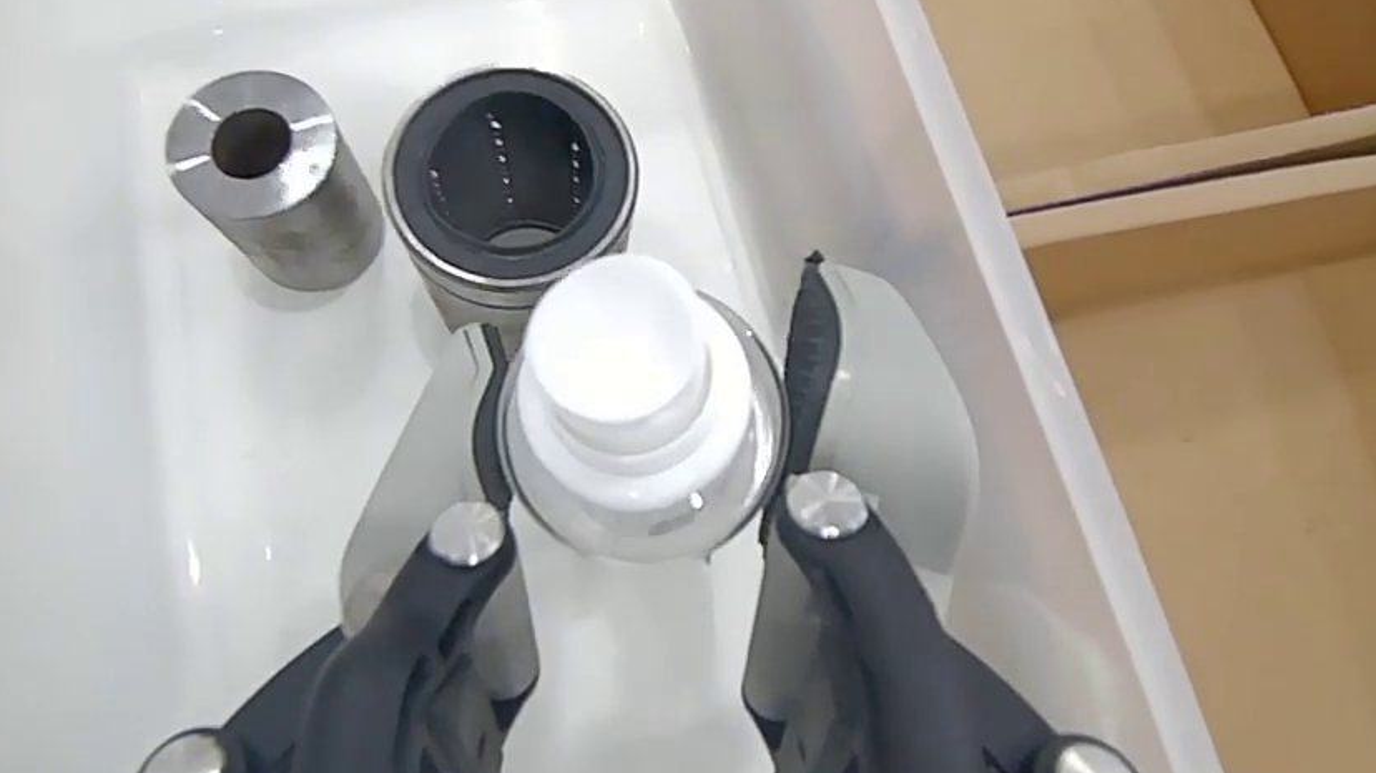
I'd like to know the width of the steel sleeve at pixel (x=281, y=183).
3.6cm.
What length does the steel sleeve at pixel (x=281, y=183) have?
5.7cm.
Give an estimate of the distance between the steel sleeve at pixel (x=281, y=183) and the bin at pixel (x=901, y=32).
13.5cm.
